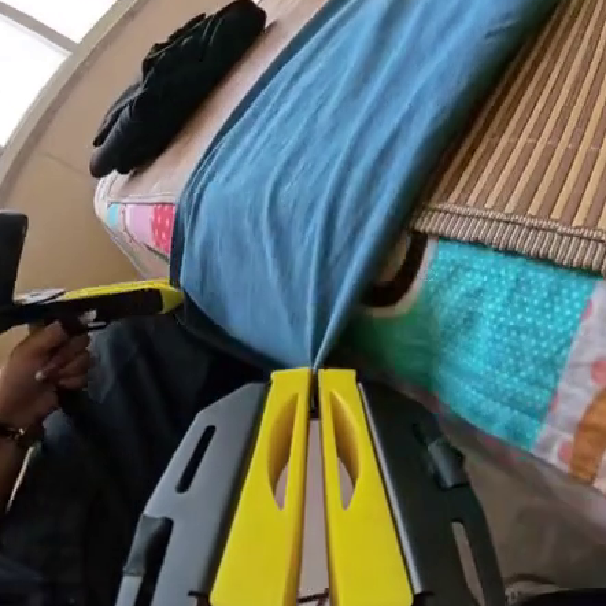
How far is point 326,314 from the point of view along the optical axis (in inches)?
5.60

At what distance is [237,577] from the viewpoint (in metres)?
0.055

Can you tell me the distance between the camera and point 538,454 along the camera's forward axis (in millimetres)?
94

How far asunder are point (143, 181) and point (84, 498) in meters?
0.382

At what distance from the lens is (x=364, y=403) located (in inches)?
3.93

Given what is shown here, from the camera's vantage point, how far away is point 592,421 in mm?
81

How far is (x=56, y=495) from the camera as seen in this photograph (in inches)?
10.01

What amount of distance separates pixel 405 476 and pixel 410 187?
0.099 meters

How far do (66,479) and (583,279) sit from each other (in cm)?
35.6

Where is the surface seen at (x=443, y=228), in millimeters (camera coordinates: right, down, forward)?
(45, -26, 121)

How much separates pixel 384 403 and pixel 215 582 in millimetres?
62

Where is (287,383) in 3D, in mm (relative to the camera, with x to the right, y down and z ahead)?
(-5, 23, 109)

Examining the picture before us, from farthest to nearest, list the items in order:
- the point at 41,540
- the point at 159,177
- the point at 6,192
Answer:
the point at 6,192 → the point at 159,177 → the point at 41,540

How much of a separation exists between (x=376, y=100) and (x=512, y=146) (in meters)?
0.072

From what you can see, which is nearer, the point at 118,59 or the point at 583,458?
the point at 583,458

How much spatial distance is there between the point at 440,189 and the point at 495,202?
0.022 metres

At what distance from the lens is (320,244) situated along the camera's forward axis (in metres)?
0.149

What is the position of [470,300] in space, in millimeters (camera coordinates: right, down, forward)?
(51, -2, 111)

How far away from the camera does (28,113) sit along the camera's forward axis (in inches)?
38.03

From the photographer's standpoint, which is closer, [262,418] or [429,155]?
[262,418]

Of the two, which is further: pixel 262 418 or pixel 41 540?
pixel 41 540

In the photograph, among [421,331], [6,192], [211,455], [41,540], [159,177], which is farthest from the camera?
[6,192]

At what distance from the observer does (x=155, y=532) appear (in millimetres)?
63
